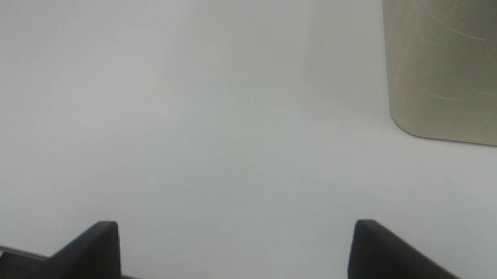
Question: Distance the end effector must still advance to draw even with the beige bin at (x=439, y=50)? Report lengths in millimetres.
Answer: Approximately 224 millimetres

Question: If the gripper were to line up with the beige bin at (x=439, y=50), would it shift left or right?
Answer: Right

